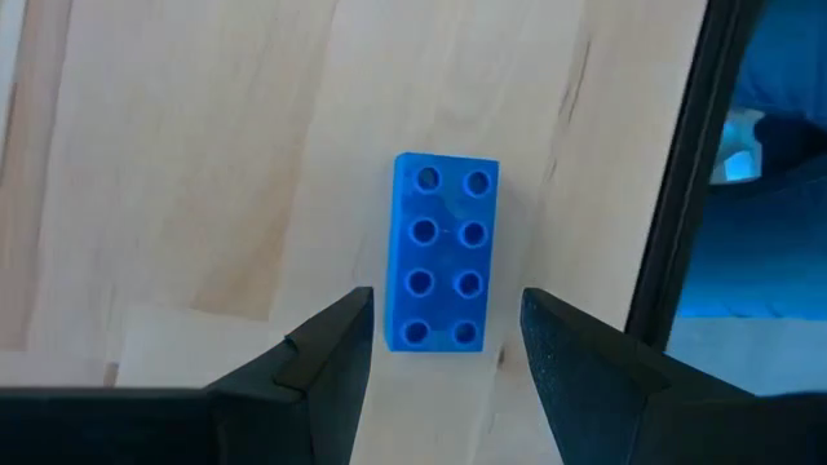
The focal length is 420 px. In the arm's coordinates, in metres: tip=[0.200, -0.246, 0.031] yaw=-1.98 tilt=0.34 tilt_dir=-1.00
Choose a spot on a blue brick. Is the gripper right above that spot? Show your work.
Blue brick: pixel (443, 252)
Spot straight below the gripper: (433, 291)
Gap right in the image ~ 0.003 m
Gap up in the image ~ 0.013 m
Image right, in the arm's axes = (cos(yaw), sin(yaw)) = (cos(-1.98), sin(-1.98)) = (-0.398, -0.917)
Image up, in the arm's axes = (-sin(yaw), cos(yaw)) = (0.917, -0.398)
Move = gap right * image right + gap up * image up = 0.003 * (-0.398, -0.917) + 0.013 * (0.917, -0.398) = (0.011, -0.008) m
Goal = tip + move = (0.200, -0.246) + (0.011, -0.008) = (0.211, -0.254) m
Length of the move = sqrt(0.011**2 + (-0.008)**2) = 0.014 m
Lined up (within 0.02 m)? 0.014 < 0.02, so yes
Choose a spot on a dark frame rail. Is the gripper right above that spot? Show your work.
Dark frame rail: pixel (679, 194)
Spot straight below the gripper: (433, 291)
Gap right in the image ~ 0.109 m
Gap up in the image ~ 0.032 m
Image right, in the arm's axes = (cos(yaw), sin(yaw)) = (cos(-1.98), sin(-1.98)) = (-0.398, -0.917)
Image up, in the arm's axes = (-sin(yaw), cos(yaw)) = (0.917, -0.398)
Move = gap right * image right + gap up * image up = 0.109 * (-0.398, -0.917) + 0.032 * (0.917, -0.398) = (-0.014, -0.113) m
Goal = tip + move = (0.200, -0.246) + (-0.014, -0.113) = (0.186, -0.359) m
Length of the move = sqrt((-0.014)**2 + (-0.113)**2) = 0.114 m
Lined up (within 0.02 m)? 0.114 >= 0.02, so no
